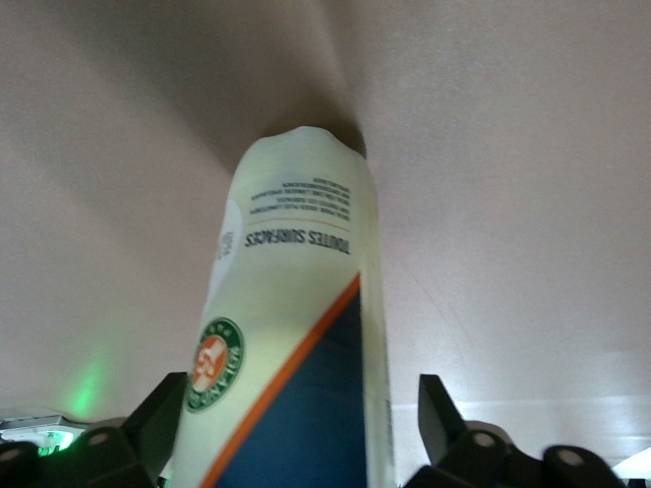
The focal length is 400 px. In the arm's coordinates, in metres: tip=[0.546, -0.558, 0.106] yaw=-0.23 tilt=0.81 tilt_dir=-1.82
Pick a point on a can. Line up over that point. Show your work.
Can: at (296, 337)
Spot straight below the gripper: (313, 202)
Offset right in the image ≈ 0.001 m
Offset up in the image ≈ 0.058 m, ignoring height (the point only appears below the landing spot because of the viewpoint)
Image right, in the arm's axes = (cos(yaw), sin(yaw)) = (cos(-0.23), sin(-0.23)) = (0.974, -0.228)
Image up, in the arm's axes = (-sin(yaw), cos(yaw)) = (0.228, 0.974)
Move = offset right × image right + offset up × image up = 0.001 × (0.974, -0.228) + 0.058 × (0.228, 0.974) = (0.014, 0.056) m
New position = tip + move = (0.546, -0.558) + (0.014, 0.056) = (0.560, -0.502) m
Distance to move = √(0.014² + 0.056²) = 0.058 m
Lined up before moving (within 0.02 m)? 0.058 ≥ 0.02, so no
